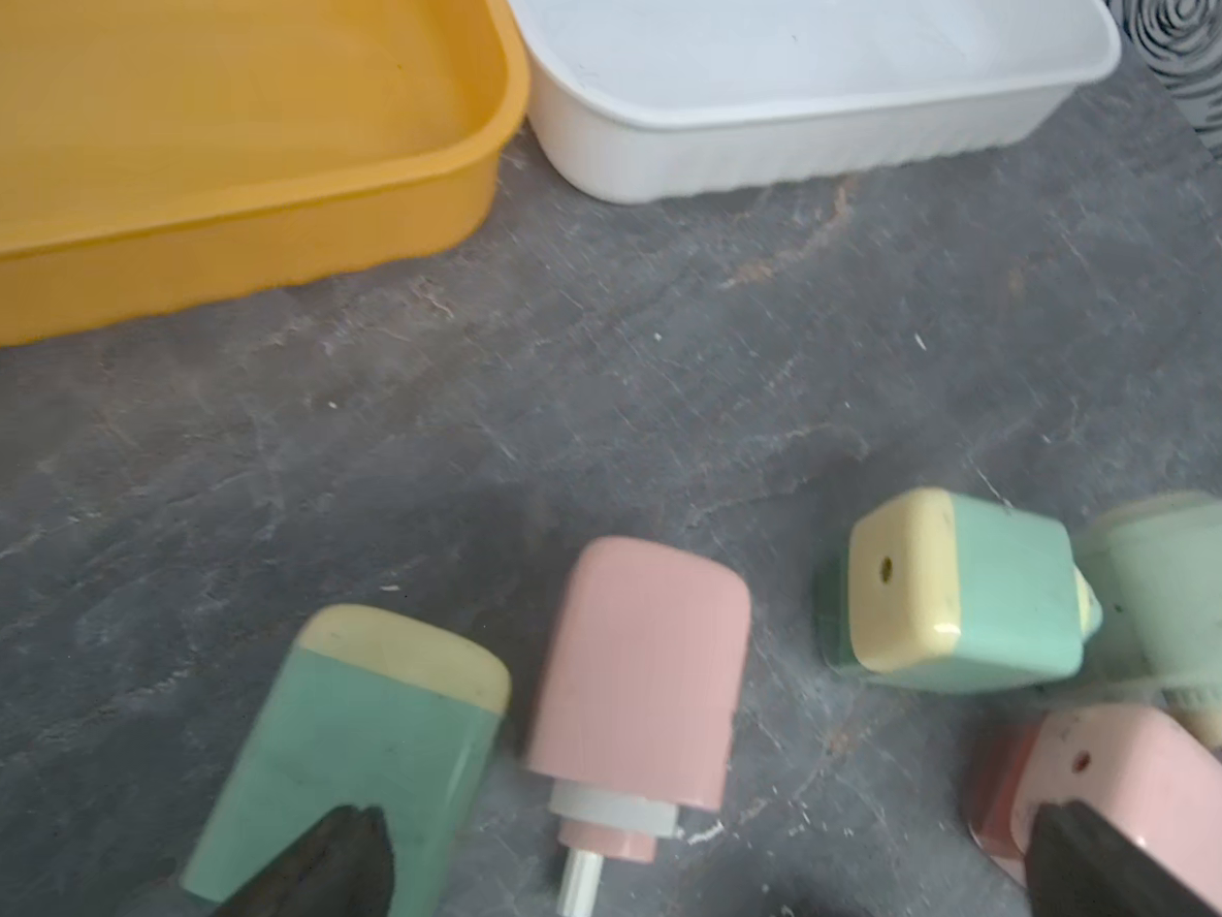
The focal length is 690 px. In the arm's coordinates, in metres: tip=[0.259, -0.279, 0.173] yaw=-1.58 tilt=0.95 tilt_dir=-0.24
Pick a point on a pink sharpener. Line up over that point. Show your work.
Pink sharpener: at (643, 673)
Where the gripper would land: (591, 813)
Gap right in the image: about 0.011 m
Gap up in the image: about 0.032 m
Image right, in the arm's axes = (cos(yaw), sin(yaw)) = (cos(-1.58), sin(-1.58)) = (-0.009, -1.000)
Image up, in the arm's axes = (-sin(yaw), cos(yaw)) = (1.000, -0.009)
Move = gap right * image right + gap up * image up = 0.011 * (-0.009, -1.000) + 0.032 * (1.000, -0.009) = (0.032, -0.011) m
Goal = tip + move = (0.259, -0.279) + (0.032, -0.011) = (0.291, -0.290) m
Length of the move = sqrt(0.032^2 + (-0.011)^2) = 0.034 m
Lined up before moving (within 0.02 m)? 0.034 >= 0.02, so no
